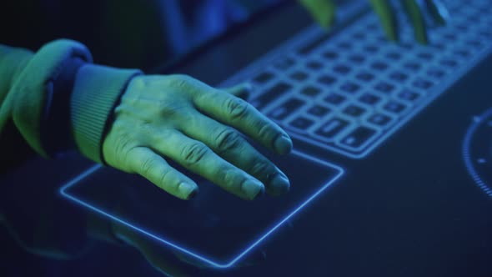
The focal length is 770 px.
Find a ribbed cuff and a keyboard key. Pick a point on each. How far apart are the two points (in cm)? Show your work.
Ribbed cuff: pixel (95, 105), depth ≈ 65.3 cm
Keyboard key: pixel (358, 137), depth ≈ 66.5 cm
Offset across the image ≈ 22.7 cm
Depth offset = 66.5 - 65.3 = 1.2 cm
Distance = sqrt(offset across the image^2 + depth offset^2) = sqrt(22.7^2 + 1.2^2) = 22.7 cm
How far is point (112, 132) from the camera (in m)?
0.64
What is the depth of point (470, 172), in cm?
60.7
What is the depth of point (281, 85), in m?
0.76
